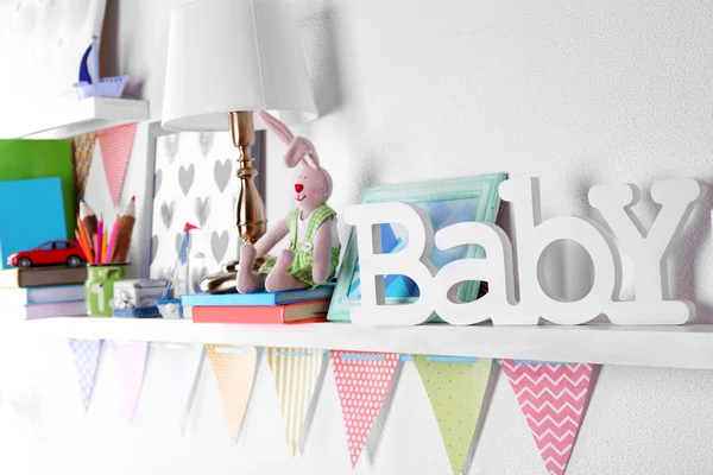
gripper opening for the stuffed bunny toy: 0.1 m
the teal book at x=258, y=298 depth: 1.7 m
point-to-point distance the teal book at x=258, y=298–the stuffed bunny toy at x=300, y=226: 0.1 m
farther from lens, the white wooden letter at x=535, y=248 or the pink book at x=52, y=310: the pink book
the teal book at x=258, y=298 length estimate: 0.2 m
